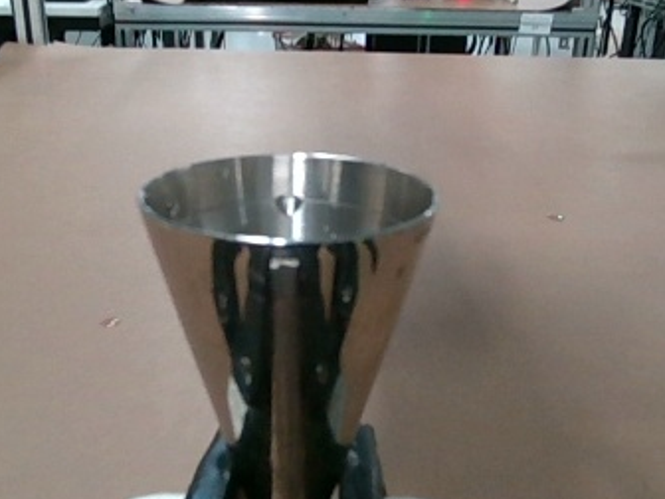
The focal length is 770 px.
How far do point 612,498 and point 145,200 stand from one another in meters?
0.298

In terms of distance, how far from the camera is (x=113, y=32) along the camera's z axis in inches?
71.71

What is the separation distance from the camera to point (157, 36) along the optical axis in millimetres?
1836

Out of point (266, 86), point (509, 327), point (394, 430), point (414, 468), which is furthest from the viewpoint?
point (266, 86)

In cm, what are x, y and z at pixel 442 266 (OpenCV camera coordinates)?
(8.0, 1.2, 55.9)

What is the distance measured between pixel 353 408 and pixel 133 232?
49.2 cm

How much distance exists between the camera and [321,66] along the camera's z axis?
1.171 m

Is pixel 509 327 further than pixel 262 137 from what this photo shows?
No

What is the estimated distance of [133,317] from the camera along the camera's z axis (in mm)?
480

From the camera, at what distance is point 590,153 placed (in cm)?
81.4

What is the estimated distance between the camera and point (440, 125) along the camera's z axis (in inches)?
35.29

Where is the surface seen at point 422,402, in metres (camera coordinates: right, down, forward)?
(0.048, 0.080, 0.408)

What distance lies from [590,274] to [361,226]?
446mm

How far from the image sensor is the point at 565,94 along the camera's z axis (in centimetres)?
104.9

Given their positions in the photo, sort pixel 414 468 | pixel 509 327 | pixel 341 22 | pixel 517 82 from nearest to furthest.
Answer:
pixel 414 468
pixel 509 327
pixel 517 82
pixel 341 22

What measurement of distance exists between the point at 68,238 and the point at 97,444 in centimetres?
25.0

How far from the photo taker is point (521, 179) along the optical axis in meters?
0.729

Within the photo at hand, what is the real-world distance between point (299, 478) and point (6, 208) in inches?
22.49

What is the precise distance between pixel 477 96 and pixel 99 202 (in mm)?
569

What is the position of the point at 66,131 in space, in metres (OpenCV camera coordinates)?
(-0.289, -0.129, 0.830)

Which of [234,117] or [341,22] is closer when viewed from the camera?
[234,117]

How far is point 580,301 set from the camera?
51.3cm

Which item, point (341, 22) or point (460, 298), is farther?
point (341, 22)
